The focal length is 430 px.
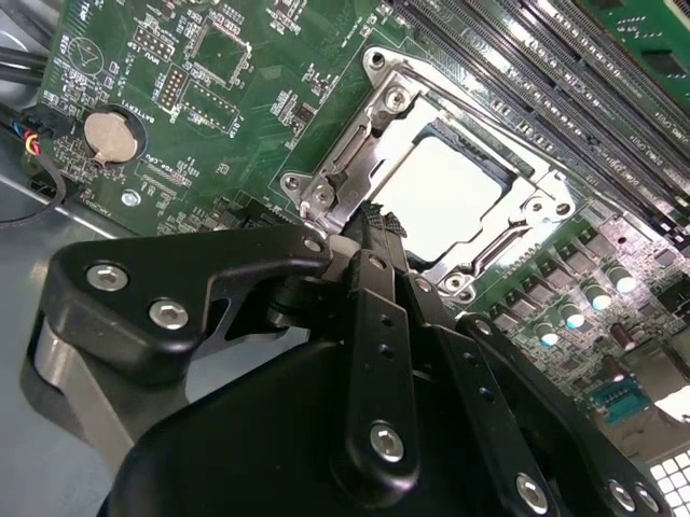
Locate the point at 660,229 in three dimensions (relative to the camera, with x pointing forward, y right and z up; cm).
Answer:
(16.5, 12.4, 1.0)

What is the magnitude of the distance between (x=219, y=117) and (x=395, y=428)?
0.439ft

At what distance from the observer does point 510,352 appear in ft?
0.364

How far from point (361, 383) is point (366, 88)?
0.113m

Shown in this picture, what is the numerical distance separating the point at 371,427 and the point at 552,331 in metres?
0.165

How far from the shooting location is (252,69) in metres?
0.150

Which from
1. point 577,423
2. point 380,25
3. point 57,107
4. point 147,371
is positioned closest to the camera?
point 147,371

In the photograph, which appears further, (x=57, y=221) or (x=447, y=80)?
(x=57, y=221)

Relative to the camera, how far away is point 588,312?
0.200 meters

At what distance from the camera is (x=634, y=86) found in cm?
14.2

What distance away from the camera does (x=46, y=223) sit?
0.170 metres

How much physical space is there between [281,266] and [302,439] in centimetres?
4.4

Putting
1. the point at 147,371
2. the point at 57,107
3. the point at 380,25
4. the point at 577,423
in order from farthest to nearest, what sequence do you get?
the point at 57,107
the point at 380,25
the point at 577,423
the point at 147,371

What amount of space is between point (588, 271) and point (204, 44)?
17.9 centimetres

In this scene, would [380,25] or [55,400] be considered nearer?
[55,400]

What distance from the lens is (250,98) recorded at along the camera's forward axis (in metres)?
0.155

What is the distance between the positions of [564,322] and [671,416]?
69 mm

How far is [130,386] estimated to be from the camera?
6.7 centimetres

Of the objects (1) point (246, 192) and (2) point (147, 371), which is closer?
(2) point (147, 371)

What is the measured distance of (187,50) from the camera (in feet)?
0.483

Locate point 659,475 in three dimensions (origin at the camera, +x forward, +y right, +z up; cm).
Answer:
(19.7, 14.7, -10.2)

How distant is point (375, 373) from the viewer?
7.6 cm

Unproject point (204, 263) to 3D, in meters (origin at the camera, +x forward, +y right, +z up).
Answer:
(0.085, -0.028, -0.001)
